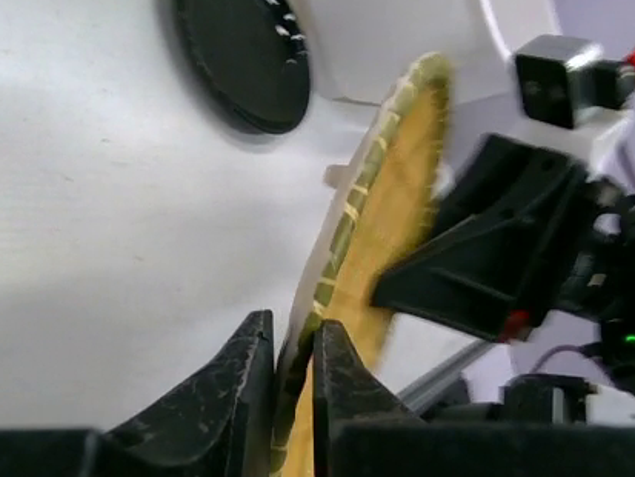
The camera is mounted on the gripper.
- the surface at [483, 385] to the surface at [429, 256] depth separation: 45.3 cm
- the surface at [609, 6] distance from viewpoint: 74.2 cm
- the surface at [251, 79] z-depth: 45.1 cm
